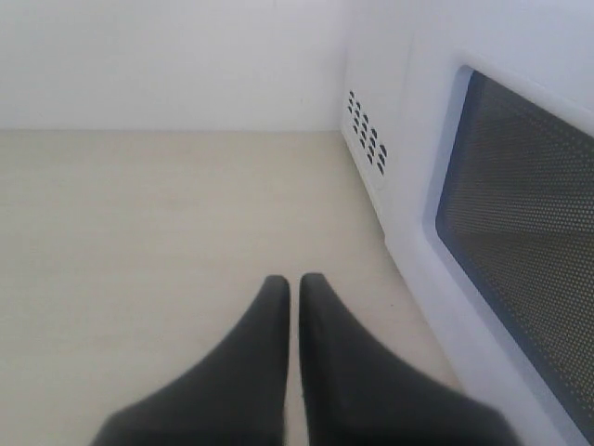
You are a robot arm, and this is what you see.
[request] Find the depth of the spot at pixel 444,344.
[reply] 0.333 m.
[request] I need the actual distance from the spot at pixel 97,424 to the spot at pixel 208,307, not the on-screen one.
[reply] 0.113 m.
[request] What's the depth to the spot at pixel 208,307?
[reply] 0.369 m.
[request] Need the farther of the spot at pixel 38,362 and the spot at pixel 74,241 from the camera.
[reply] The spot at pixel 74,241.
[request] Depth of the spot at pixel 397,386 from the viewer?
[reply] 0.066 m.
